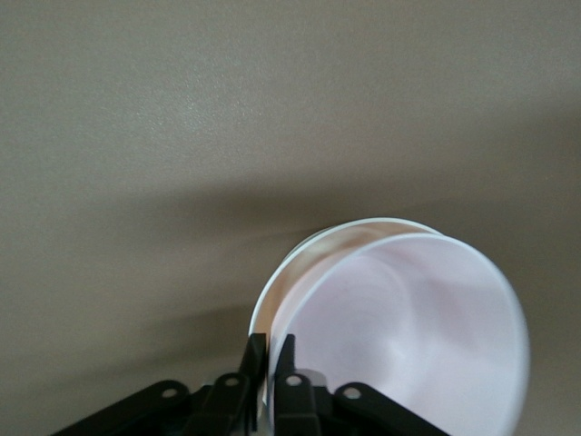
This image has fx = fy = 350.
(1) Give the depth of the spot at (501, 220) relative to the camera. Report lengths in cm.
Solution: 21.5
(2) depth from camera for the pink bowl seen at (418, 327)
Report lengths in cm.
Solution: 18.6
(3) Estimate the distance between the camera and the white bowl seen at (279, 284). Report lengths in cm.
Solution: 18.5
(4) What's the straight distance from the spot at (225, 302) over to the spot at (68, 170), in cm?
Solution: 10.7
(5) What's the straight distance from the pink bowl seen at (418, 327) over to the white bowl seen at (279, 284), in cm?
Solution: 7.7
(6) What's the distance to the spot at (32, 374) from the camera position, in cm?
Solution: 19.3
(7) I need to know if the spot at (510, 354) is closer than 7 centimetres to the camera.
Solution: No
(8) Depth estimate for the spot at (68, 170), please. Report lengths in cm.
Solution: 17.7
